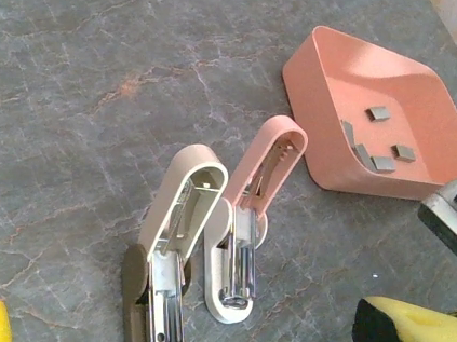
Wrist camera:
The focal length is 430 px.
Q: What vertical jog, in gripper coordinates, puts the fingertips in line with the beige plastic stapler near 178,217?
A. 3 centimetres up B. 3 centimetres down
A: B.
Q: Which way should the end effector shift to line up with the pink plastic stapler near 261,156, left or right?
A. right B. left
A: A.
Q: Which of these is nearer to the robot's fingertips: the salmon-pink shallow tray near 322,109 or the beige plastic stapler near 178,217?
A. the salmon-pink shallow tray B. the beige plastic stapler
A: B.
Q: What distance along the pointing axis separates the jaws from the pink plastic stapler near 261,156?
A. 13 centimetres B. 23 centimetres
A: A.
